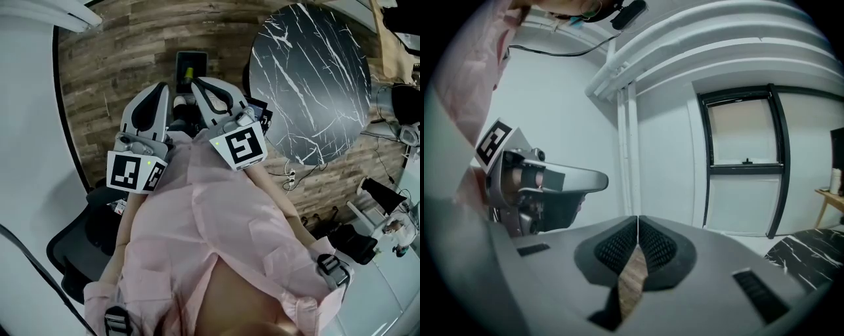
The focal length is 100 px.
Question: Determine whether the surface at [656, 170] is positioned at a distance of less than 71 centimetres from the camera. Format: JSON
Answer: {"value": false}

Question: what depth is the surface at [680, 84] at
I need it in cm. Format: JSON
Answer: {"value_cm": 78.1}

Question: If I drew a straight line from the surface at [629, 89] to the surface at [569, 133], how long would it be in cm? Format: JSON
Answer: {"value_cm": 84.7}

Question: What's the spatial distance between the surface at [641, 173] and the surface at [656, 170] in cm? Format: JSON
Answer: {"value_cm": 20.9}

